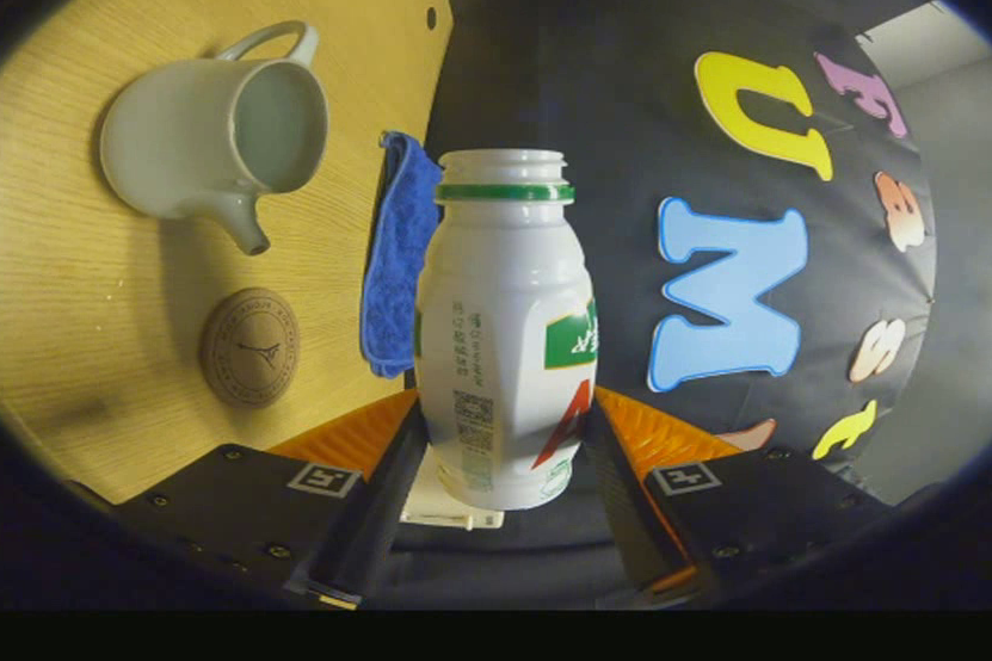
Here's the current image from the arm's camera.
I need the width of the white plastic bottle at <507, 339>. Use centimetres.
5.2 centimetres wide.

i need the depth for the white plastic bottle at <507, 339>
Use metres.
It's roughly 0.100 metres from the lens.

